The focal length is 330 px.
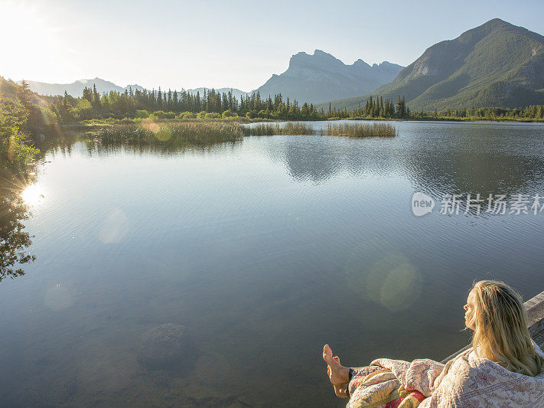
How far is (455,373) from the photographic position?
204 cm

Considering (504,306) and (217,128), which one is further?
(217,128)

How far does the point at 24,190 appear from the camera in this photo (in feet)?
50.2

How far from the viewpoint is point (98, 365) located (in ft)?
15.1

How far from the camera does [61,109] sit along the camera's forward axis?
75806 mm

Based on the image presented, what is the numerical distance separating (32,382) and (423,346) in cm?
545

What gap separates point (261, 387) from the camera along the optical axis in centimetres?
421

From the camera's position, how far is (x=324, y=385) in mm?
4255

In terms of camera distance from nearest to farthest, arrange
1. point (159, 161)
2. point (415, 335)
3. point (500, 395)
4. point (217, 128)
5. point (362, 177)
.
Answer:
point (500, 395), point (415, 335), point (362, 177), point (159, 161), point (217, 128)

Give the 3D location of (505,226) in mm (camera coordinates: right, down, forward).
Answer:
(7195, 682, 9958)

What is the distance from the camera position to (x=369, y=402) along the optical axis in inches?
99.0

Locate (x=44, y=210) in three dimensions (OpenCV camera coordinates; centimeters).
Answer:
(-824, 25, 1193)

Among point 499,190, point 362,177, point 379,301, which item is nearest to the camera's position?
point 379,301

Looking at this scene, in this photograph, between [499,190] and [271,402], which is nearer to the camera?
[271,402]

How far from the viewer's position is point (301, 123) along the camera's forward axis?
224ft

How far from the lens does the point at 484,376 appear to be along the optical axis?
191cm

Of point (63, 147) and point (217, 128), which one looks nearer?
point (63, 147)

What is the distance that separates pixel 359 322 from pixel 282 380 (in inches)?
69.6

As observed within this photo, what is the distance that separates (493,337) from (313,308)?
161 inches

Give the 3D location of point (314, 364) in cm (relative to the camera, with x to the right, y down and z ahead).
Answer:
(60, 226, 458)

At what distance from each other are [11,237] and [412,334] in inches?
421

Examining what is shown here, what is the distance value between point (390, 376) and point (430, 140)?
3848cm

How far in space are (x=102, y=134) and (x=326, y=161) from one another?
31.0m
